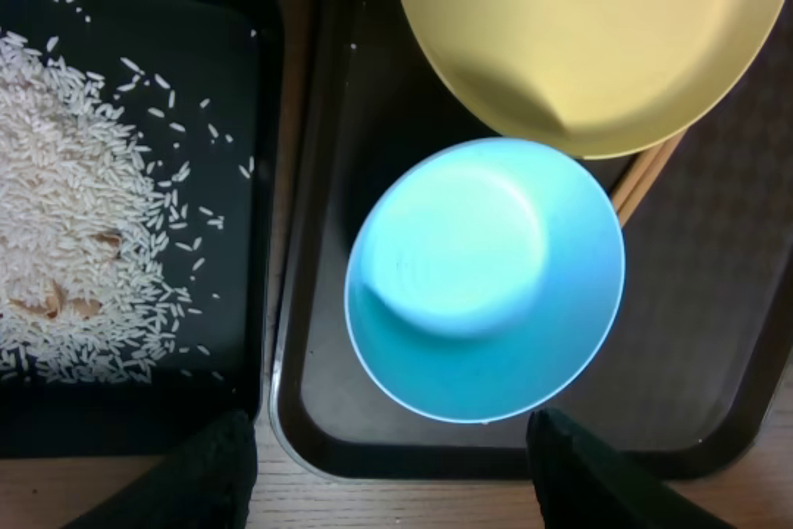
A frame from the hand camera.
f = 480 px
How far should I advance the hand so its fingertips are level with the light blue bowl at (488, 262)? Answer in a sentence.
The remaining forward travel before the fingers are even with the light blue bowl at (488, 262) is 14.4 cm.
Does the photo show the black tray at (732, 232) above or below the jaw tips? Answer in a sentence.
The black tray at (732, 232) appears above the jaw tips in the photo.
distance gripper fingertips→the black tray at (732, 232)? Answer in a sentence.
From the end effector fingertips to the black tray at (732, 232) it is 26.5 cm.
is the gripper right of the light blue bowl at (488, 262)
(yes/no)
No.
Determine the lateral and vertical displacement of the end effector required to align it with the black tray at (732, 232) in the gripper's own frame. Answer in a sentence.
In the end effector's frame, pointing the fingers straight at the black tray at (732, 232) calls for a shift of 19.5 cm to the right and 2.9 cm down.
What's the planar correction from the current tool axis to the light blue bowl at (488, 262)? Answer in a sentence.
To center the light blue bowl at (488, 262) on the tool axis, the gripper moves 5.0 cm to the right and 3.1 cm down.
